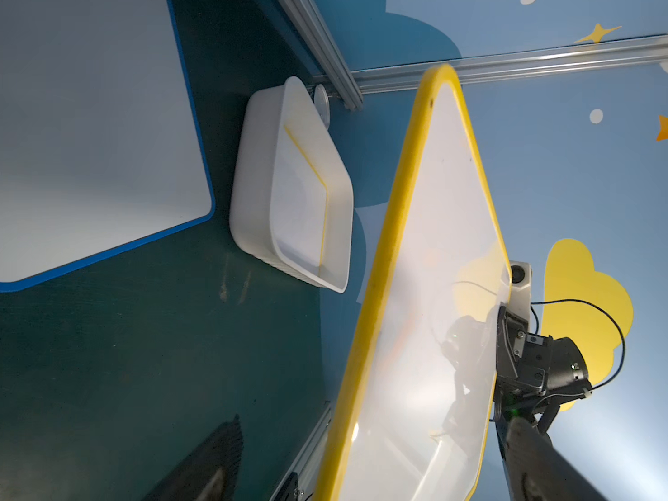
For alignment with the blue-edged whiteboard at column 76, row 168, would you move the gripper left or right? Left.
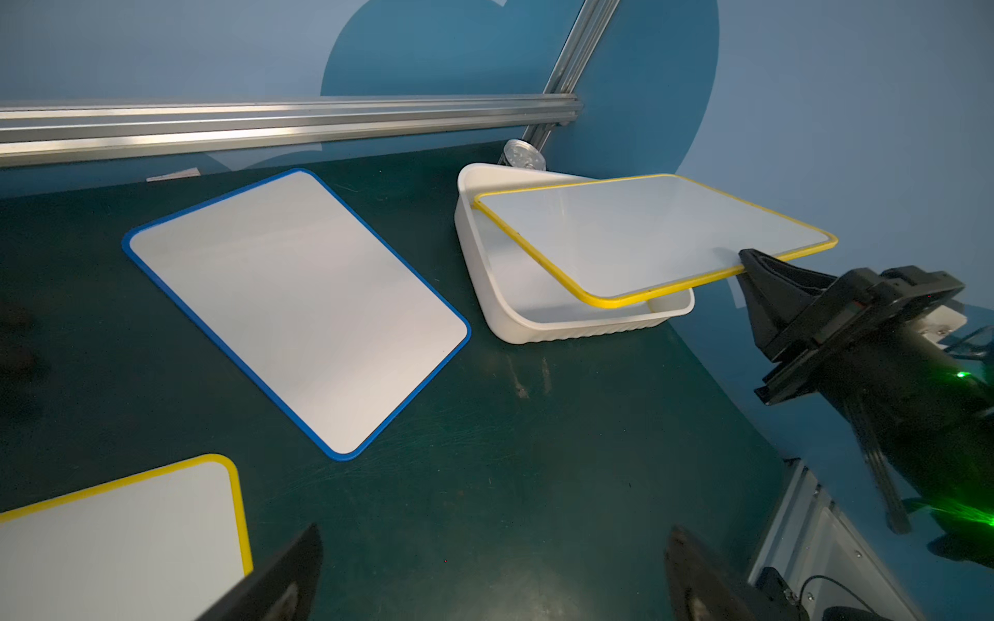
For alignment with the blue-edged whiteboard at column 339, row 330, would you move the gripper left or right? Left.
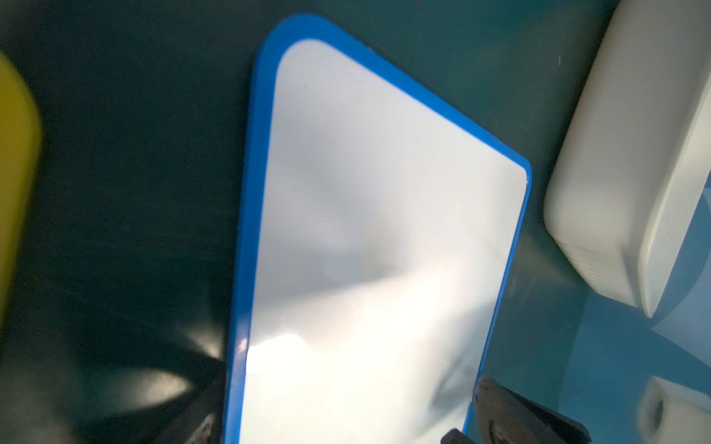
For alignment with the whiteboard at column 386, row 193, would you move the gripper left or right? Right.
